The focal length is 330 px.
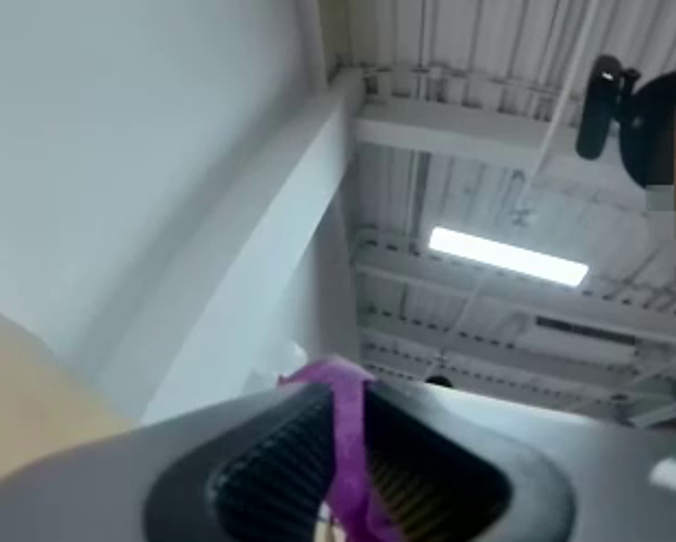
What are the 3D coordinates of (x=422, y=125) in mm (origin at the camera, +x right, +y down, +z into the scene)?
(510, -860, 1783)

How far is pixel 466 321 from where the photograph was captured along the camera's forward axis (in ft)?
13.120

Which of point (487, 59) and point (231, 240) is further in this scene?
point (487, 59)

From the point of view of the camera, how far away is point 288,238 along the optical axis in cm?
152.2

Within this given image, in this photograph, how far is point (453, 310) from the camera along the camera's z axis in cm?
396.1

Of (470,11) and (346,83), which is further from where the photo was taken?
(346,83)

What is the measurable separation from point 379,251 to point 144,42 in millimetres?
2946

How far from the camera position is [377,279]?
397.0 centimetres

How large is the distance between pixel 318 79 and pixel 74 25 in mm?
1327

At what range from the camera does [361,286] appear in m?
4.240

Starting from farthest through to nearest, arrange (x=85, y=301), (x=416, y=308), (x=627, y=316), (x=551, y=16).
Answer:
(x=416, y=308) > (x=627, y=316) > (x=551, y=16) > (x=85, y=301)

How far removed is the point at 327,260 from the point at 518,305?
1.932 meters

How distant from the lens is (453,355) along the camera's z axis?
4.209m

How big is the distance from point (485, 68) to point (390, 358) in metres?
4.214

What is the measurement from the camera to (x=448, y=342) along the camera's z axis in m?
4.211

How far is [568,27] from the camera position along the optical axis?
1.194 metres

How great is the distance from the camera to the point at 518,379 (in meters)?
4.254

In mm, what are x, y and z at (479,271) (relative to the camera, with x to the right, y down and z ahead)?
(1447, 23, 3217)

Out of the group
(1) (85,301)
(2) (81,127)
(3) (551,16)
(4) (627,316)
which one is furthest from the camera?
(4) (627,316)

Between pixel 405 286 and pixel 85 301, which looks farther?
pixel 405 286

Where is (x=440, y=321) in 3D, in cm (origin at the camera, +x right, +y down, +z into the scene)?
(137.0, 69.3, 432.9)

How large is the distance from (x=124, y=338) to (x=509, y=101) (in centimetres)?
229.7

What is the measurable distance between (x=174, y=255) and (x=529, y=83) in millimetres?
2067
